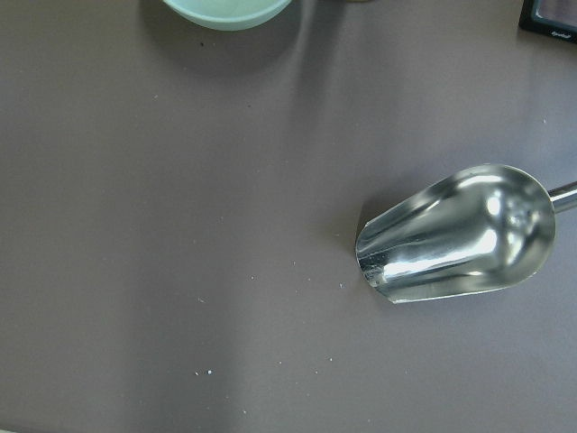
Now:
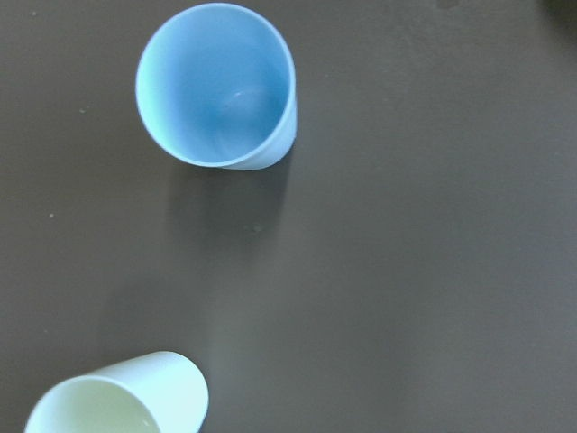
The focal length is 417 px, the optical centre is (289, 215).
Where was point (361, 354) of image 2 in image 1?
out of view
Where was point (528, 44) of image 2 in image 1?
[124, 43]
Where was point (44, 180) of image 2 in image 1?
out of view
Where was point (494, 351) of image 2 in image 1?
[78, 261]
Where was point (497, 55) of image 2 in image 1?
[102, 48]
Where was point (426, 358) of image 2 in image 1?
[30, 265]
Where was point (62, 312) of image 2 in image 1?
out of view
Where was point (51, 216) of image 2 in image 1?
out of view
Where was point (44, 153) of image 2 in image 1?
out of view
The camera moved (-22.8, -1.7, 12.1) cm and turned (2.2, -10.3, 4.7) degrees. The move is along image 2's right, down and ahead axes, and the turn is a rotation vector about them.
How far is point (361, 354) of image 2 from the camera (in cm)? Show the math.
Same point in image 1: out of view, so can't triangulate
Estimated depth ≈ 25.9 cm
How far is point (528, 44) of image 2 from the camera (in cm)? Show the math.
Same point in image 1: (124, 43)
Lens distortion: small
Without the rotation = (124, 43) rotated by (-2.2, 10.3, -4.7) degrees = (196, 80)
Shift in x = 196 - 528 = -332 px
Pixels from centre = 196 - 289 = -93 px
Depth = (focal length × move right - pixels from centre × move ahead) / shift = (417 × (-22.8) - (-93) × 12.1) / (-332) = (-9507.6 - (-1125.3)) / (-332) = -8382.3 / (-332) = 25.2 cm
